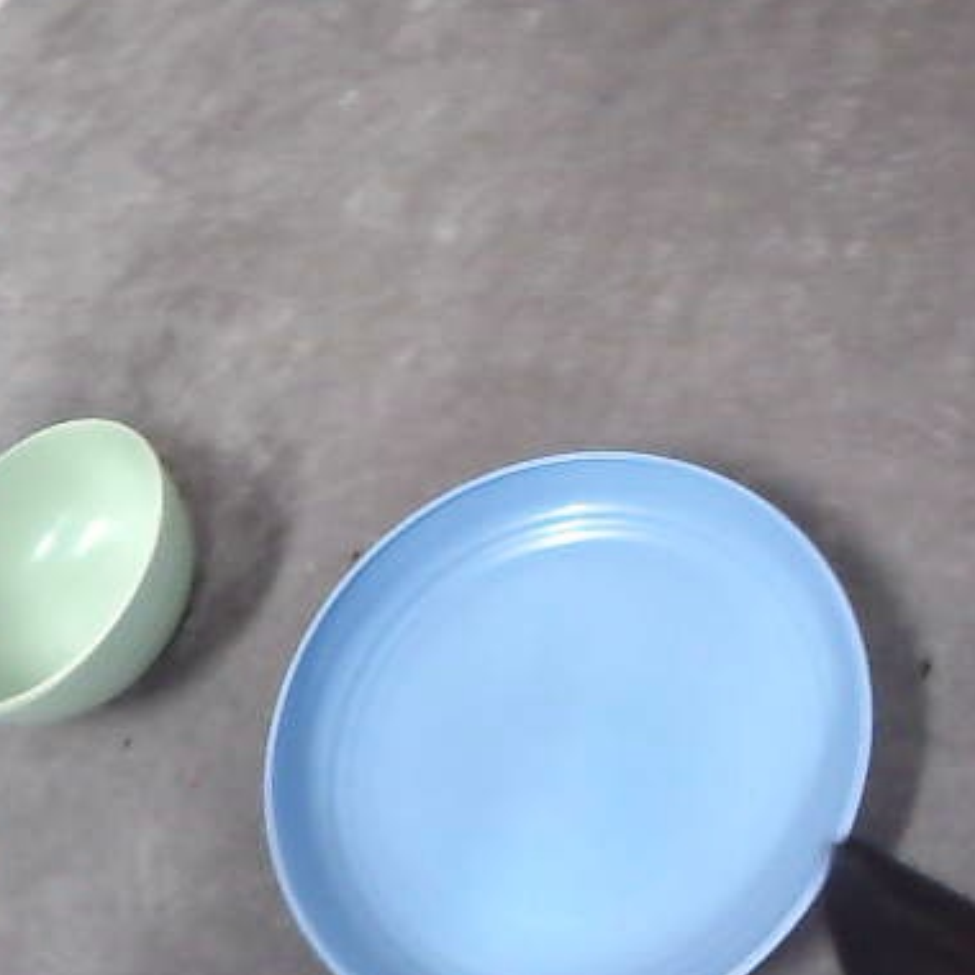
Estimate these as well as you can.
Does the blue plate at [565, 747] lie closer than 0.53 meters to the tips of the claw?
Answer:
yep
